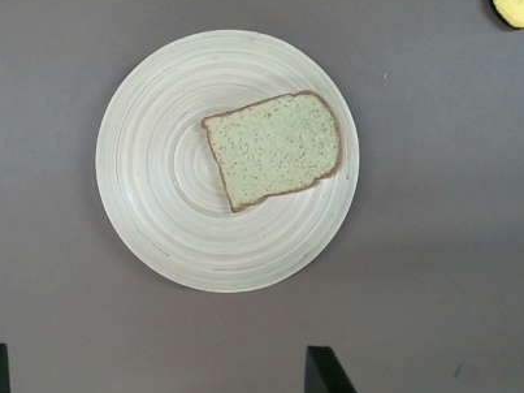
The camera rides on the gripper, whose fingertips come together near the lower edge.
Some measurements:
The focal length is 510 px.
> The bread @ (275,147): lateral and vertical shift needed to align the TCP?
Right: 10.8 cm / up: 6.8 cm
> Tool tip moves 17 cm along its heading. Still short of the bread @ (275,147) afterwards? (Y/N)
Y
